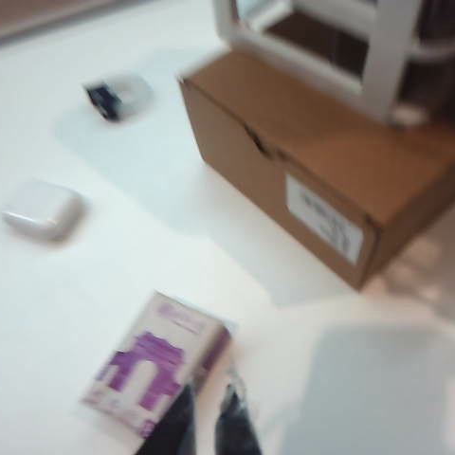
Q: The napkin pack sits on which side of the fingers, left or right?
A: left
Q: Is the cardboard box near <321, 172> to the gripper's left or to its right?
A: right
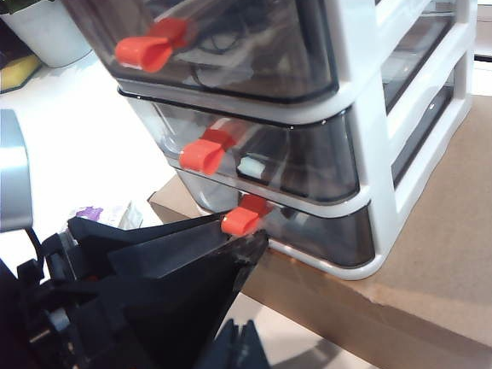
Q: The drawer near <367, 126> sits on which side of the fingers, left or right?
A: right
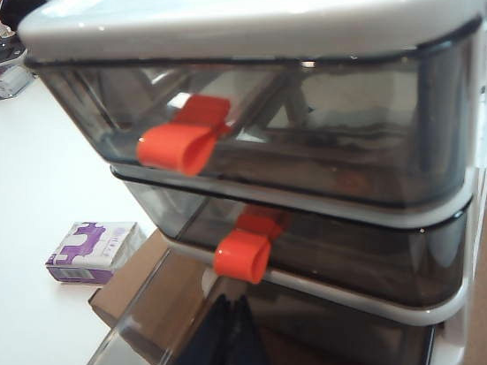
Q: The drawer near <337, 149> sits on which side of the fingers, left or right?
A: right
